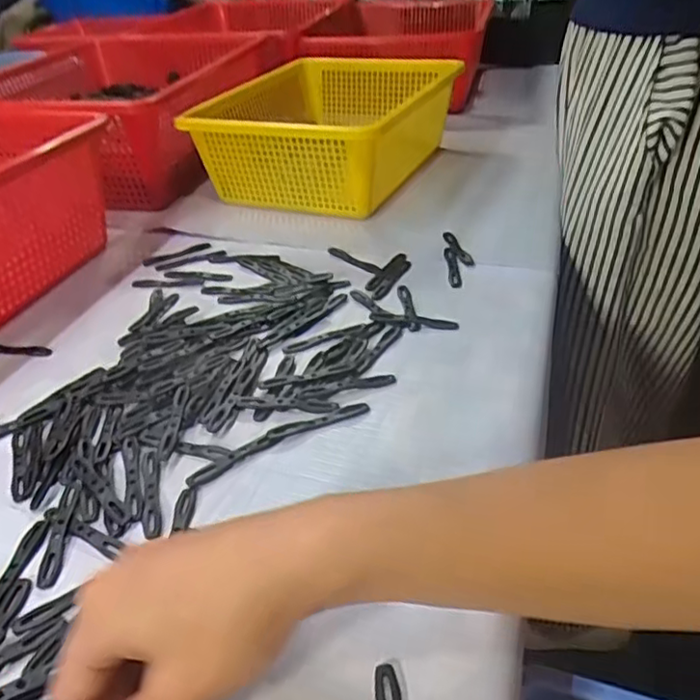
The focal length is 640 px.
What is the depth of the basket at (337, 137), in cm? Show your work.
Edges: (175, 125), (444, 130)
Actual size ~ 32.6 cm
Size in pixels = sqrt((444 - 175)**2 + (130 - 125)**2) = 269 px
Depth = focal length * actual size / size in pixels = 640 * 32.6 / 269 = 77.6 cm
